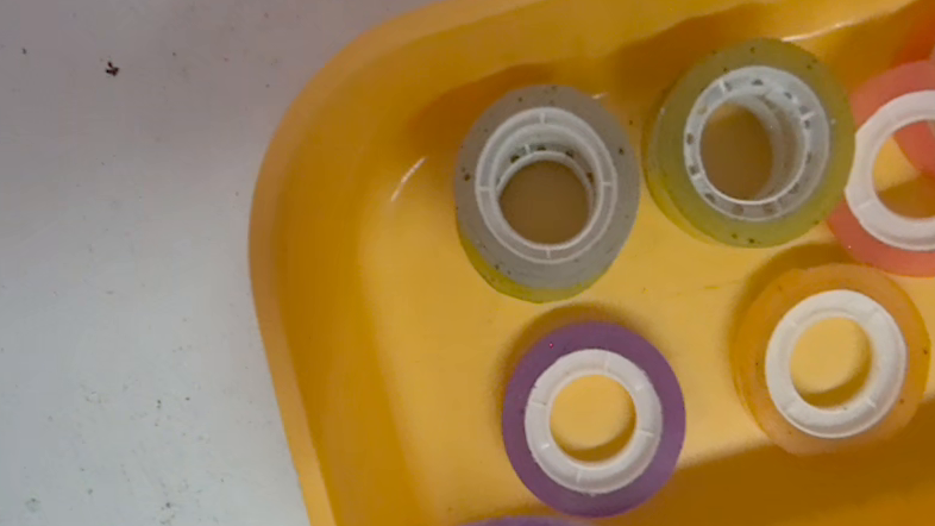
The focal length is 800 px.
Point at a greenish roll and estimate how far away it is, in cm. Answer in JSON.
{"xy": [765, 79], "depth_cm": 20.1}
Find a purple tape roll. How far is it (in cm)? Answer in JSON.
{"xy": [590, 351], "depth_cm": 23.1}
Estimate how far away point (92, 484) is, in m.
0.244
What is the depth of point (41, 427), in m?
0.243
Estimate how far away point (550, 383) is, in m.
0.235
